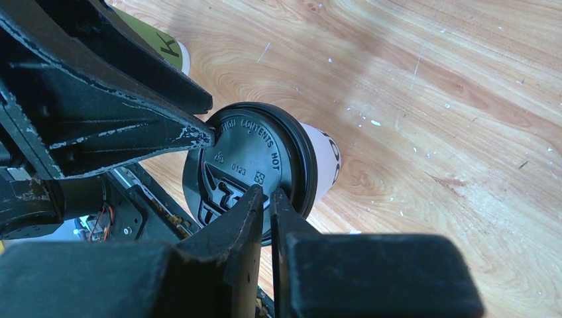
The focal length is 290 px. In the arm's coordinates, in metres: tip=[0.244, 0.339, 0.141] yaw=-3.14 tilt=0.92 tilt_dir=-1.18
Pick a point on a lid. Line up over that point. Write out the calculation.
Lid: at (260, 154)
Where the gripper would land: (273, 189)
Offset right in the picture ≈ -0.007 m
Offset up in the picture ≈ 0.020 m
Picture right, in the arm's axes = (cos(yaw), sin(yaw)) = (cos(-3.14), sin(-3.14)) = (-1.000, -0.002)
Picture up, in the arm's axes = (-sin(yaw), cos(yaw)) = (0.002, -1.000)
Move = offset right * picture right + offset up * picture up = -0.007 * (-1.000, -0.002) + 0.020 * (0.002, -1.000) = (0.007, -0.020) m
Goal = tip + move = (0.244, 0.339) + (0.007, -0.020) = (0.251, 0.319) m
Length of the move = sqrt(0.007^2 + (-0.020)^2) = 0.021 m
Lined up to begin with (within 0.02 m)? 0.021 >= 0.02, so no
